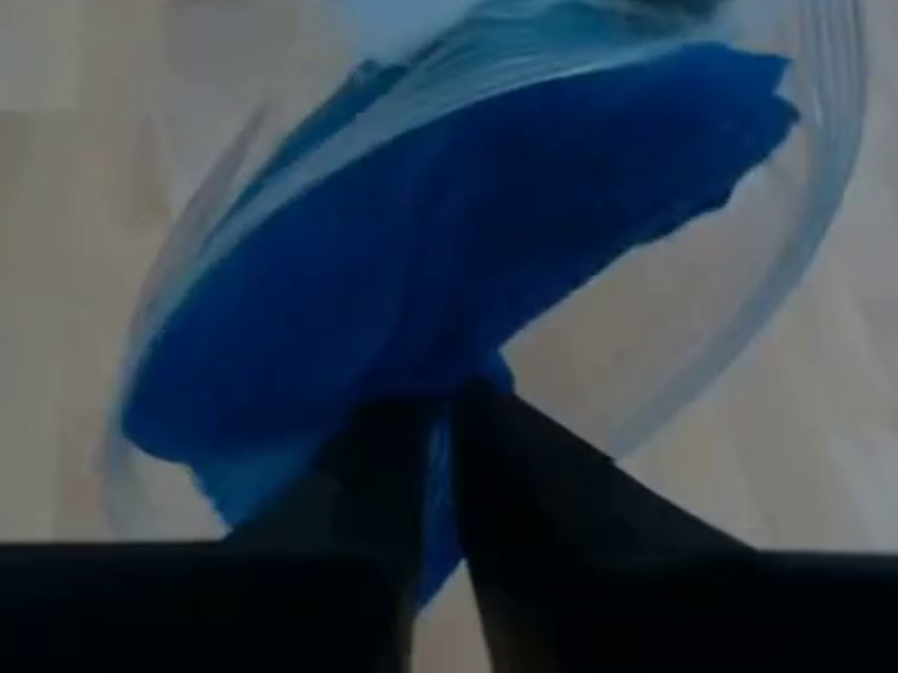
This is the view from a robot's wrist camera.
Please report the left/right offset of the blue fabric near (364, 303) from the gripper. Use mm.
=> Left: 10mm
Hand frame: the blue fabric's up/down offset from the tool axis, in mm?
=> Up: 18mm
